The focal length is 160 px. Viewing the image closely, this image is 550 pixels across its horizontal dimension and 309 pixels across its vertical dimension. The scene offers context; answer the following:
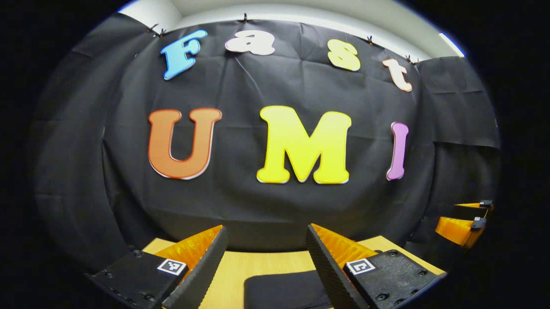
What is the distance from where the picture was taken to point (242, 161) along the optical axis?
1.735 ft

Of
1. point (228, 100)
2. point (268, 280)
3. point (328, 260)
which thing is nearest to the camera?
point (328, 260)

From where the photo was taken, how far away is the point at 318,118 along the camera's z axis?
57.1 cm

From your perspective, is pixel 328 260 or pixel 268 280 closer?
pixel 328 260

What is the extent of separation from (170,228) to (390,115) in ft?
3.855

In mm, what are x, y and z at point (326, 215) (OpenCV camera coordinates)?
(205, 268, 562)

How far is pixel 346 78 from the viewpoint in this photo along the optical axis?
0.619 m

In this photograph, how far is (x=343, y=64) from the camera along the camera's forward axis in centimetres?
62.1

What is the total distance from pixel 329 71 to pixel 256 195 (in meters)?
0.675

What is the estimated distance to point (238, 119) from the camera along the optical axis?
54.6 cm

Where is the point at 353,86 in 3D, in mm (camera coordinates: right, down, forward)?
(370, -369, 623)

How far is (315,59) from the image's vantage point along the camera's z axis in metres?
0.605

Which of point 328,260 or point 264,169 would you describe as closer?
point 328,260

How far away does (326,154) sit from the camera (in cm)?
56.6

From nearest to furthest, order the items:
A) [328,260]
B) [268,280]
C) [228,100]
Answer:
1. [328,260]
2. [268,280]
3. [228,100]

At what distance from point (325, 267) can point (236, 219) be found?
1.655 feet

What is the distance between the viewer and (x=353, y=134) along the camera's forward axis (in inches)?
23.51

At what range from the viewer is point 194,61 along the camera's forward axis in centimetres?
54.2

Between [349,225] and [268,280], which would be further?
[349,225]

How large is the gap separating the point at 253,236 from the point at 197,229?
0.703ft

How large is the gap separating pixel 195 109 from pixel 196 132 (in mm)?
107

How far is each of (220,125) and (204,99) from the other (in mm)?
148

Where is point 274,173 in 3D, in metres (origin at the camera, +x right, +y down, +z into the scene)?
(-0.001, 0.074, 0.532)
